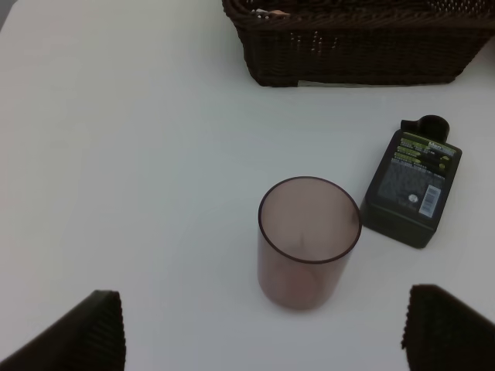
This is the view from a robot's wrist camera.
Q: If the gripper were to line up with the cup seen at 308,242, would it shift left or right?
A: right
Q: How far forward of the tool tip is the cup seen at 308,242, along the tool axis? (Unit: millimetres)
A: around 217 mm
